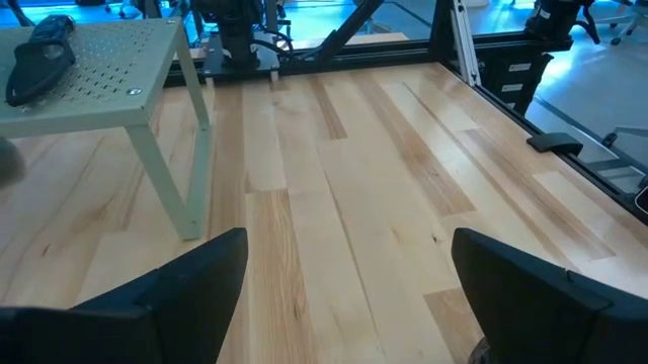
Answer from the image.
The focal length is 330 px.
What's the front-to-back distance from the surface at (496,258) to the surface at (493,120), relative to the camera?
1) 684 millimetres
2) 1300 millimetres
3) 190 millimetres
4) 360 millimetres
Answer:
4
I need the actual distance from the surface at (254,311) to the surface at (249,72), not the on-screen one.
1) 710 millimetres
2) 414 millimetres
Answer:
2
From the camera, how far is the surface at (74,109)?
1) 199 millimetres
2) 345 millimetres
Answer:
1
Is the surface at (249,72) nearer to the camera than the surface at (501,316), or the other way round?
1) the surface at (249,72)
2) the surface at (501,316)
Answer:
2
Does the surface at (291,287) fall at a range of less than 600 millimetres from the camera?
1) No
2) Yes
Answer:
2
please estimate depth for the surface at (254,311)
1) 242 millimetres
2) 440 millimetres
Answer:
1
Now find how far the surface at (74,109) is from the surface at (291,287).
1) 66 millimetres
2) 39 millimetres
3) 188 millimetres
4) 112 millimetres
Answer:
3
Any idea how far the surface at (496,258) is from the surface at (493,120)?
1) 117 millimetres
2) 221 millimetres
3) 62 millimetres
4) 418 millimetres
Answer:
4
